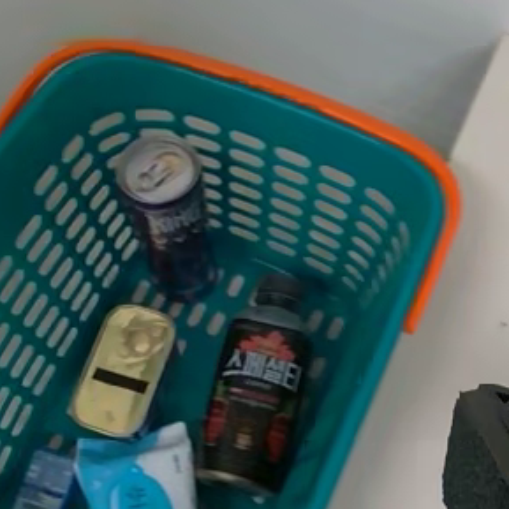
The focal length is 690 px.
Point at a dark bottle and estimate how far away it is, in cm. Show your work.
Location: (266, 354)
Opposite edges: (217, 371), (302, 390)
Apparent span = sqrt((302 - 217)^2 + (390 - 371)^2) = 87 px
Real span: about 6.1 cm
Distance from the camera = focal length * real span / apparent span = 690 * 6.1 / 87 = 48.4 cm
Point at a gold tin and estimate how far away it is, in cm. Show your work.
Location: (132, 347)
Opposite edges: (101, 431), (147, 309)
Apparent span = sqrt((147 - 101)^2 + (431 - 309)^2) = 130 px
Real span: about 9.8 cm
Distance from the camera = focal length * real span / apparent span = 690 * 9.8 / 130 = 52.0 cm
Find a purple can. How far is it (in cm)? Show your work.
Location: (161, 166)
Opposite edges: (135, 223), (205, 213)
Apparent span = sqrt((205 - 135)^2 + (223 - 213)^2) = 71 px
Real span: about 4.7 cm
Distance from the camera = focal length * real span / apparent span = 690 * 4.7 / 71 = 45.7 cm
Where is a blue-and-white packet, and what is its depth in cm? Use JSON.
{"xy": [136, 483], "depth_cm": 47.5}
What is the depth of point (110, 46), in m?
0.431
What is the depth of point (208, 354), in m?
0.558
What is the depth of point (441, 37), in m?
0.517
